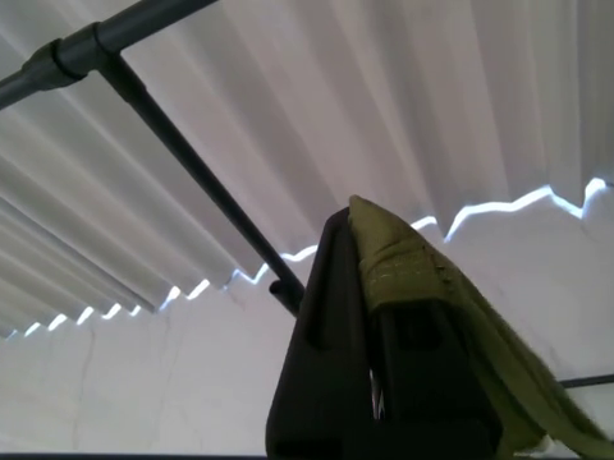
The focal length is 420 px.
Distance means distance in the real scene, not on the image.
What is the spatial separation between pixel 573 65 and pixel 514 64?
0.134m

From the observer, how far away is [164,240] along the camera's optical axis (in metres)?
1.616

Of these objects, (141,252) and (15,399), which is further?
(15,399)

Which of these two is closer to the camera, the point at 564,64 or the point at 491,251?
the point at 564,64

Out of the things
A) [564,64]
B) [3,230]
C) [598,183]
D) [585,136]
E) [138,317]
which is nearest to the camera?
[564,64]

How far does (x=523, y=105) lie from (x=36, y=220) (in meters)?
1.697

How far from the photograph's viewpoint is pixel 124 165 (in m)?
1.387

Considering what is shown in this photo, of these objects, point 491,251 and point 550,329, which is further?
point 491,251

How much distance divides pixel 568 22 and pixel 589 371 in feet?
2.794

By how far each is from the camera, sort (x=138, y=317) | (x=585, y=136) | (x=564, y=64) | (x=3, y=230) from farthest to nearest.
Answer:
(x=138, y=317) → (x=3, y=230) → (x=585, y=136) → (x=564, y=64)

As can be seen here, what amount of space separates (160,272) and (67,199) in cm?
47.4

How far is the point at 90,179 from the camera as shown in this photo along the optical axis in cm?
141.1

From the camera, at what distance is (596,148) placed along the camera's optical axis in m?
1.183

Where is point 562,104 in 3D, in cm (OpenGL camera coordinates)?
(69.1, 34.1, -107.8)

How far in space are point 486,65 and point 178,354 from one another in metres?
1.511

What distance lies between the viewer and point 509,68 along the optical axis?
1049 mm

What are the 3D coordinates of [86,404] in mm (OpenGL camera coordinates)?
(-939, -747, -1774)

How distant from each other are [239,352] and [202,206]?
565 mm

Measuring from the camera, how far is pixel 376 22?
3.253 feet

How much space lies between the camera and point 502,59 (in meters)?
1.032

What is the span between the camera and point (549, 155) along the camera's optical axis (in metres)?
1.230

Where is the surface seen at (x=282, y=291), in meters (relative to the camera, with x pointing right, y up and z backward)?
(-0.035, -0.092, -0.614)

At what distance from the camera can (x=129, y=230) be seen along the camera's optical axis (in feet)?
5.279
